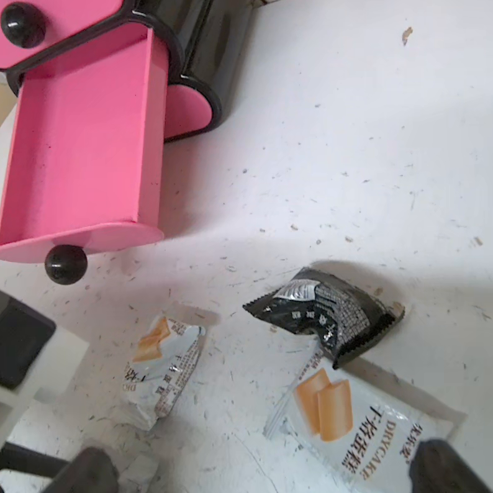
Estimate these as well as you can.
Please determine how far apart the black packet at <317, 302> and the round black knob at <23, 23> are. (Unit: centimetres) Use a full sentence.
distance from the black packet at <317, 302> to the round black knob at <23, 23> is roughly 29.8 centimetres
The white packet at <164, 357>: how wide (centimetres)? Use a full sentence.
The physical width of the white packet at <164, 357> comes out to 4.0 centimetres.
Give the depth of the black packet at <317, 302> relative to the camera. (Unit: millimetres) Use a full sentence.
Along the camera's viewing axis, the black packet at <317, 302> is 229 millimetres out.
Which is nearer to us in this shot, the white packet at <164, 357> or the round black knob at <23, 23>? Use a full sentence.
Looking at the white packet at <164, 357> and the round black knob at <23, 23>, the camera sits closer to the white packet.
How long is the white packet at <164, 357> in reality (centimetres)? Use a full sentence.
In real life, the white packet at <164, 357> is about 7.2 centimetres long.
